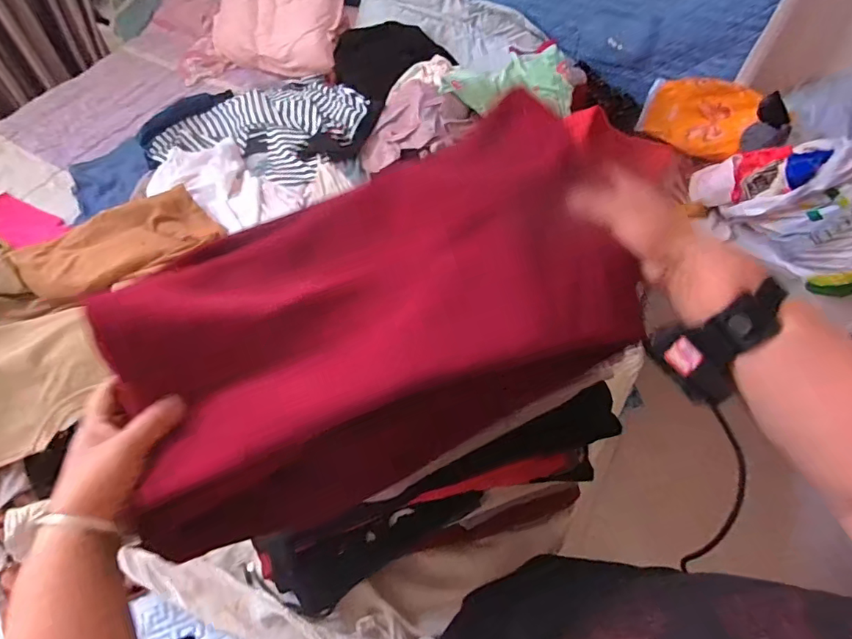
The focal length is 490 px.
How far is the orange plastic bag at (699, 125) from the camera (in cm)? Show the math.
Edges: (656, 81), (757, 121)
Physical span ≈ 27.8 cm
Span in the image = √((757 - 656)² + (121 - 81)²) = 109 px
Distance = focal length × physical span / span in the image = 490 × 27.8 / 109 = 125.0 cm
